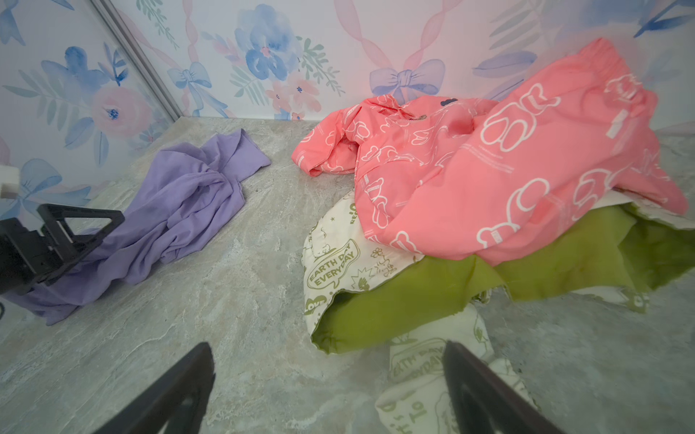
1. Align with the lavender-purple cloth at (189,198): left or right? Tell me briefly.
left
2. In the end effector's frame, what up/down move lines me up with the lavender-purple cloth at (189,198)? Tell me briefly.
The gripper should go 84 mm down.
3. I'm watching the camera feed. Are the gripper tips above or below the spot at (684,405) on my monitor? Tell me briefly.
In the shot, the gripper tips are above the spot at (684,405).
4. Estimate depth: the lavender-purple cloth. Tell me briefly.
It's about 445 mm away.
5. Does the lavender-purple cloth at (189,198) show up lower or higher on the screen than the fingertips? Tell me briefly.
The lavender-purple cloth at (189,198) is higher in the photo.
